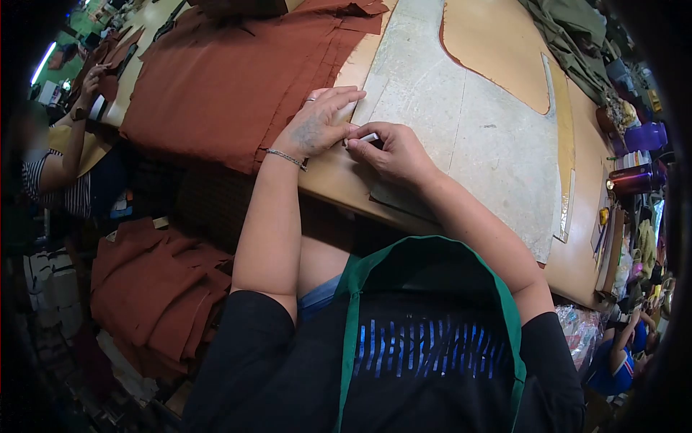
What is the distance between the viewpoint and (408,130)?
225mm

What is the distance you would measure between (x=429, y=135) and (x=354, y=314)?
10.03 inches

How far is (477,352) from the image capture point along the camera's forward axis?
0.144 m

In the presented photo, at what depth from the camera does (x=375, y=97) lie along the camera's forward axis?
285 millimetres

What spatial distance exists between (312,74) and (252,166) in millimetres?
168

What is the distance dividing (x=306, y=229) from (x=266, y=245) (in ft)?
4.752

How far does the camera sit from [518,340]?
0.138m

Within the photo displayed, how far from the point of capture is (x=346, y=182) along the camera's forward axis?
0.962ft

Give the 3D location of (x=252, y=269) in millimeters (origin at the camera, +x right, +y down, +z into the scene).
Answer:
(-108, 57, 242)

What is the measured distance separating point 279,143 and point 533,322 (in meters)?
0.361

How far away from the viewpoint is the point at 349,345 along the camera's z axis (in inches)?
6.02

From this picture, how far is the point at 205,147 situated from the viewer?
11.35 inches

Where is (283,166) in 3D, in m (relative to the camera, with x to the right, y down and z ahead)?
(-0.069, -0.062, 0.241)

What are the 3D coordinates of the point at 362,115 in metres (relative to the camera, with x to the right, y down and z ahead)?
(0.027, -0.149, 0.288)

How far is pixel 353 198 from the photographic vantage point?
0.293m

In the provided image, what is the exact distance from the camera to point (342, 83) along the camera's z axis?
29.1 centimetres
